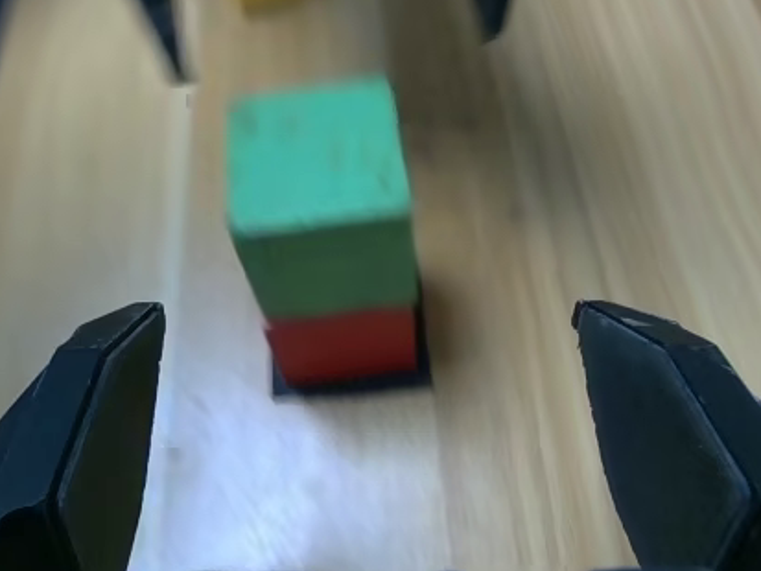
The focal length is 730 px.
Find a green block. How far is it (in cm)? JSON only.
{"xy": [323, 236], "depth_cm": 16.3}
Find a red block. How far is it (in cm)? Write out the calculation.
Location: (338, 347)
Endpoints: (274, 355), (415, 339)
Size in the image = sqrt((415 - 274)**2 + (355 - 339)**2) = 142 px
Actual size ~ 3.9 cm
Distance = focal length * actual size / size in the image = 730 * 3.9 / 142 = 20.0 cm
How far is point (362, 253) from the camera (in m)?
0.168
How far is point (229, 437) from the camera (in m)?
0.212
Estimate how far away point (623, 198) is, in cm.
23.6
